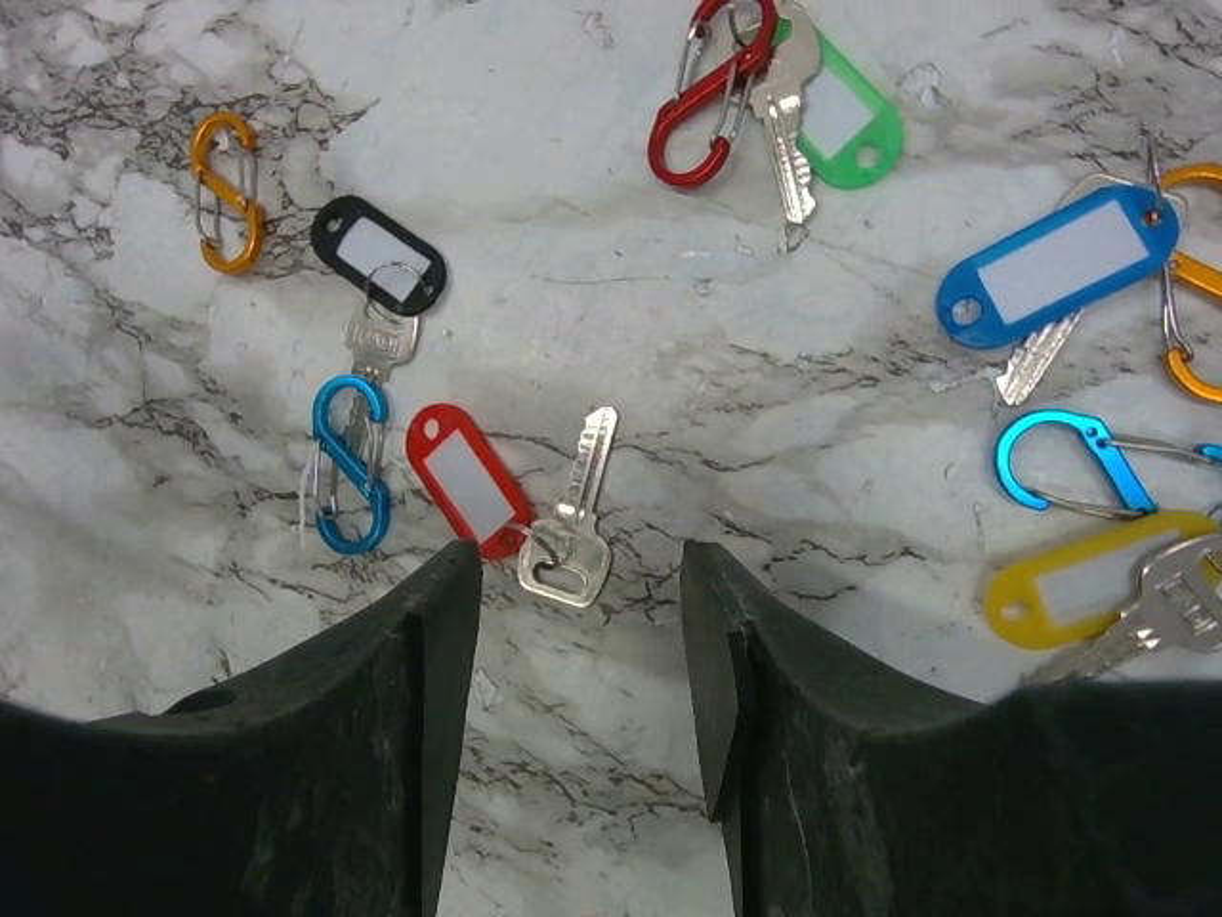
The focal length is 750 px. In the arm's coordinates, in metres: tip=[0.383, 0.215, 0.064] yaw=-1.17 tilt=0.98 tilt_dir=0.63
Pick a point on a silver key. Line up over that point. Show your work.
Silver key: at (566, 543)
Going straight down, the gripper lands at: (643, 543)
Offset right in the picture: about -0.021 m
Offset up in the picture: about 0.000 m
Picture right, in the arm's axes = (cos(yaw), sin(yaw)) = (cos(-1.17), sin(-1.17)) = (0.390, -0.921)
Picture up, in the arm's axes = (-sin(yaw), cos(yaw)) = (0.921, 0.390)
Move = offset right * picture right + offset up * picture up = -0.021 * (0.390, -0.921) + 0.000 * (0.921, 0.390) = (-0.008, 0.019) m
New position = tip + move = (0.383, 0.215) + (-0.008, 0.019) = (0.375, 0.234) m
Distance to move = sqrt((-0.008)^2 + 0.019^2) = 0.021 m
Already lined up (within 0.02 m)? 0.021 >= 0.02, so no
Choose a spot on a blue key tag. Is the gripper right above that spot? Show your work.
Blue key tag: at (1093, 247)
Going straight down, the gripper lands at: (643, 543)
Offset right in the picture: about 0.103 m
Offset up in the picture: about 0.064 m
Picture right, in the arm's axes = (cos(yaw), sin(yaw)) = (cos(-1.17), sin(-1.17)) = (0.390, -0.921)
Picture up, in the arm's axes = (-sin(yaw), cos(yaw)) = (0.921, 0.390)
Move = offset right * picture right + offset up * picture up = 0.103 * (0.390, -0.921) + 0.064 * (0.921, 0.390) = (0.099, -0.070) m
New position = tip + move = (0.383, 0.215) + (0.099, -0.070) = (0.482, 0.145) m
Distance to move = sqrt(0.099^2 + (-0.070)^2) = 0.121 m
Lined up (within 0.02 m)? 0.121 >= 0.02, so no
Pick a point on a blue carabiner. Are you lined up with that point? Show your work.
Blue carabiner: at (350, 463)
Going straight down, the gripper lands at: (643, 543)
Offset right in the picture: about -0.085 m
Offset up in the picture: about 0.022 m
Picture right, in the arm's axes = (cos(yaw), sin(yaw)) = (cos(-1.17), sin(-1.17)) = (0.390, -0.921)
Picture up, in the arm's axes = (-sin(yaw), cos(yaw)) = (0.921, 0.390)
Move = offset right * picture right + offset up * picture up = -0.085 * (0.390, -0.921) + 0.022 * (0.921, 0.390) = (-0.013, 0.087) m
New position = tip + move = (0.383, 0.215) + (-0.013, 0.087) = (0.370, 0.302) m
Distance to move = sqrt((-0.013)^2 + 0.087^2) = 0.088 m
Lined up (within 0.02 m)? 0.088 >= 0.02, so no
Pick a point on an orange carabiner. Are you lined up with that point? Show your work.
Orange carabiner: at (239, 199)
Going straight down, the gripper lands at: (643, 543)
Offset right in the picture: about -0.124 m
Offset up in the picture: about 0.104 m
Picture right, in the arm's axes = (cos(yaw), sin(yaw)) = (cos(-1.17), sin(-1.17)) = (0.390, -0.921)
Picture up, in the arm's axes = (-sin(yaw), cos(yaw)) = (0.921, 0.390)
Move = offset right * picture right + offset up * picture up = -0.124 * (0.390, -0.921) + 0.104 * (0.921, 0.390) = (0.047, 0.155) m
New position = tip + move = (0.383, 0.215) + (0.047, 0.155) = (0.430, 0.370) m
Distance to move = sqrt(0.047^2 + 0.155^2) = 0.162 m
Lined up (within 0.02 m)? 0.162 >= 0.02, so no
